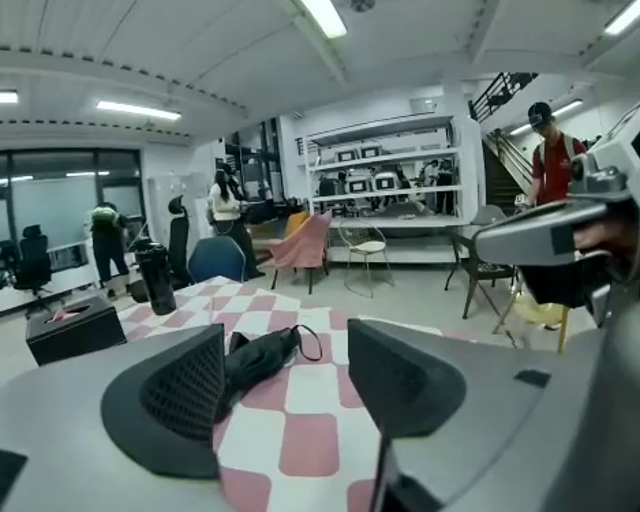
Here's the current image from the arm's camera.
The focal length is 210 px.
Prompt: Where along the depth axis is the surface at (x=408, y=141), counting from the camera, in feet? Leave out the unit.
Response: 22.4

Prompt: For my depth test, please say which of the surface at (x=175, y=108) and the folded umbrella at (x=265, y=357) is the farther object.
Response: surface at (x=175, y=108)

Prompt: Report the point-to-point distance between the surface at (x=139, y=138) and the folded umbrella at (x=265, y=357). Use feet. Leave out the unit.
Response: 15.7

